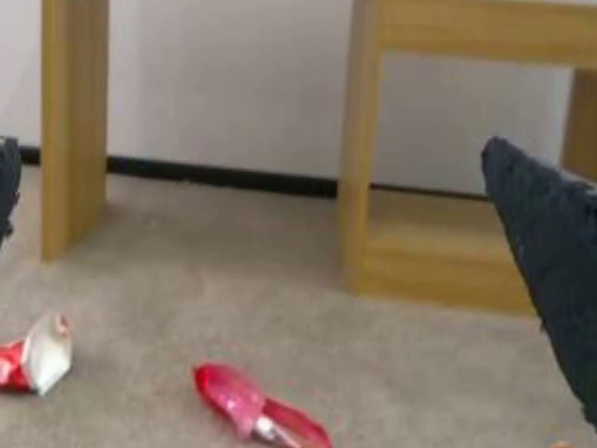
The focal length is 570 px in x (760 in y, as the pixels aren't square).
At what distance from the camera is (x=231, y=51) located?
166.6 cm

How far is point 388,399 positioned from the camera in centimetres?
89.5

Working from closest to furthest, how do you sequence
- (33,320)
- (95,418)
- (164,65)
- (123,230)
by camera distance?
(95,418), (33,320), (123,230), (164,65)

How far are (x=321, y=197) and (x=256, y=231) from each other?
36.3 cm

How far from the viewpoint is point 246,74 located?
1.679 metres

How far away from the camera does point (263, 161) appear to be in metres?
1.717

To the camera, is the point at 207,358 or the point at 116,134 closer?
the point at 207,358

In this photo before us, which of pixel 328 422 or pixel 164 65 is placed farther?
pixel 164 65

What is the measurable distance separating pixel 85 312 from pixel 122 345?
119 millimetres

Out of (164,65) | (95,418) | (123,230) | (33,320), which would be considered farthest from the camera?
(164,65)

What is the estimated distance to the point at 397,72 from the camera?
1.686 meters

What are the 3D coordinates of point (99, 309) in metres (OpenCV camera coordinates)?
(-0.363, 0.117, 0.997)

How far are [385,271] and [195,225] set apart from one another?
0.490 m

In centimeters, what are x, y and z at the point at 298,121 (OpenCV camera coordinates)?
(-0.6, -23.2, 170.4)

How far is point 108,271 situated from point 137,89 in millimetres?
670

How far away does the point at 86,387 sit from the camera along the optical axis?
80.6 cm

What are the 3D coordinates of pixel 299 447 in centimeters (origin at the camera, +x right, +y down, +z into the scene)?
(-0.2, 21.0, 74.1)

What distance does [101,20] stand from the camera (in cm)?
132.2

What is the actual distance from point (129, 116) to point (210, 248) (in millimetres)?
570

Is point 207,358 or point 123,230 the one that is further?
point 123,230

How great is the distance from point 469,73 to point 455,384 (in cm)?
92.8

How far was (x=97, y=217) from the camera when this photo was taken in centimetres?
137.3

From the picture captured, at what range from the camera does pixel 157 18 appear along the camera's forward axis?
1639 mm
